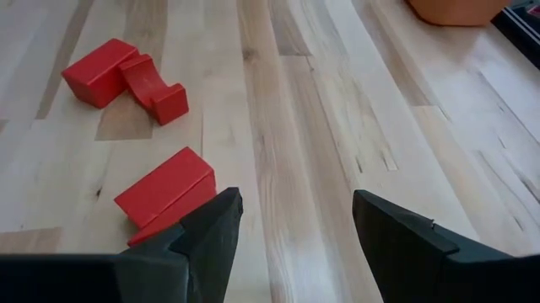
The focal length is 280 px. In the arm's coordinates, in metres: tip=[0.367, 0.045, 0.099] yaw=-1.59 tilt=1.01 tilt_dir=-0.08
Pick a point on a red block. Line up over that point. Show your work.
Red block: pixel (164, 194)
Going straight down, the gripper lands at: (275, 268)
Offset right in the picture ≈ -0.076 m
Offset up in the picture ≈ 0.036 m
Picture right, in the arm's axes = (cos(yaw), sin(yaw)) = (cos(-1.59), sin(-1.59)) = (-0.019, -1.000)
Picture up, in the arm's axes = (-sin(yaw), cos(yaw)) = (1.000, -0.019)
Move = offset right × picture right + offset up × picture up = -0.076 × (-0.019, -1.000) + 0.036 × (1.000, -0.019) = (0.037, 0.075) m
New position = tip + move = (0.367, 0.045) + (0.037, 0.075) = (0.404, 0.120) m
Distance to move = √(0.037² + 0.075²) = 0.084 m
Lined up to begin with (within 0.02 m)? 0.084 ≥ 0.02, so no
